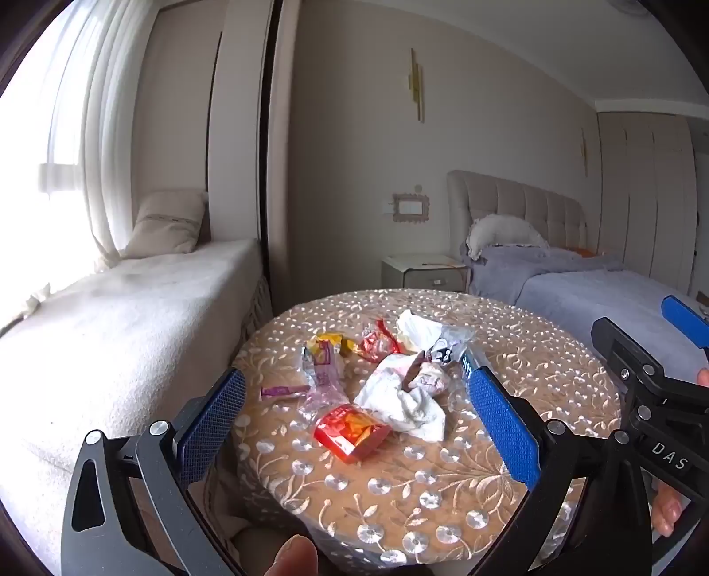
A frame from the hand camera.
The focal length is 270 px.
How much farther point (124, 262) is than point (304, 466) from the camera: 55.2 centimeters.
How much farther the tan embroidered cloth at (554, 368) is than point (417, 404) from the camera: 10.4 centimeters.
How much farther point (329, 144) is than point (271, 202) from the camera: 41.1 centimeters.
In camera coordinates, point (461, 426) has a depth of 32.1 centimeters.
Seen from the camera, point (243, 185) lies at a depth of 112.2 centimeters.
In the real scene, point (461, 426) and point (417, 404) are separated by 8.0 centimeters, point to point.
